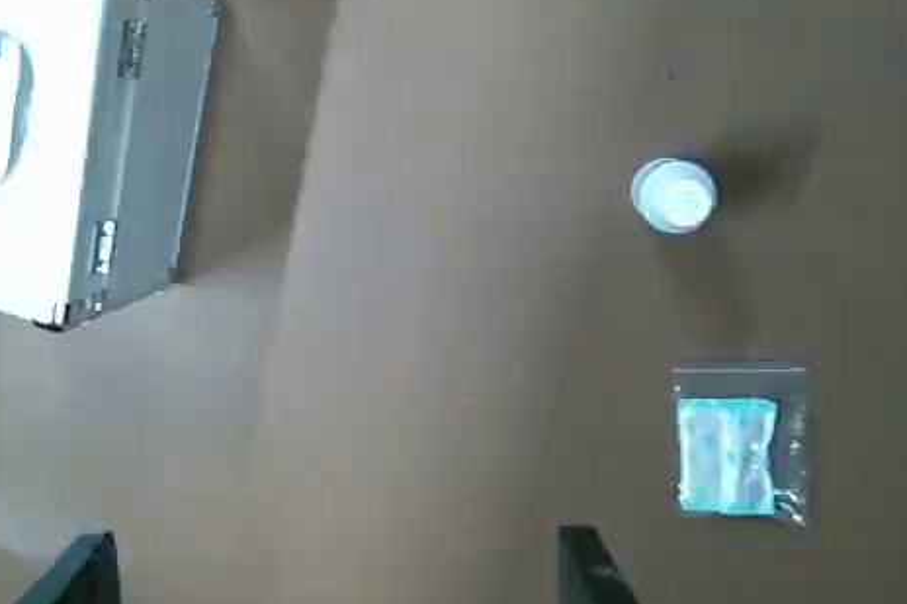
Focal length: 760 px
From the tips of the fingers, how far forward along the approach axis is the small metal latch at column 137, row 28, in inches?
Estimated 13.9 inches.
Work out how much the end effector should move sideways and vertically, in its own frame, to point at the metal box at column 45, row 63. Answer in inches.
The sideways and vertical offset from the gripper's axis to the metal box at column 45, row 63 is 8.0 inches to the left and 5.7 inches up.
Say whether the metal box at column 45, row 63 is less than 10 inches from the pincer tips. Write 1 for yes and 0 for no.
0
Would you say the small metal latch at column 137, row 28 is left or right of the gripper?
The small metal latch at column 137, row 28? left.
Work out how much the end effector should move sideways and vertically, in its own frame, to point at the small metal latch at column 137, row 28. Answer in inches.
Move the gripper 6.0 inches to the left and 6.8 inches up.
